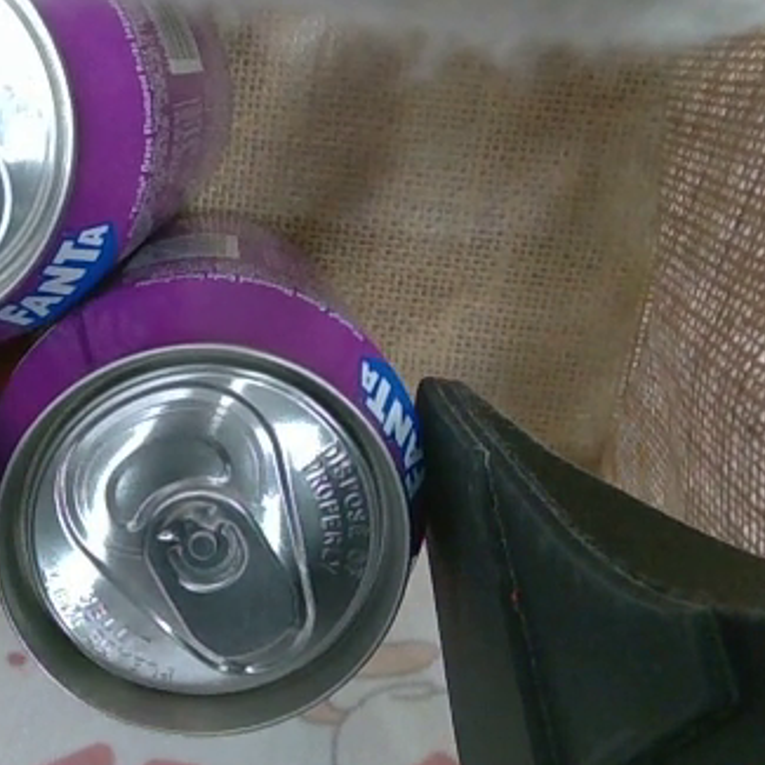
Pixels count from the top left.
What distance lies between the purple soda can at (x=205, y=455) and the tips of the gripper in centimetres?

3.7 centimeters.

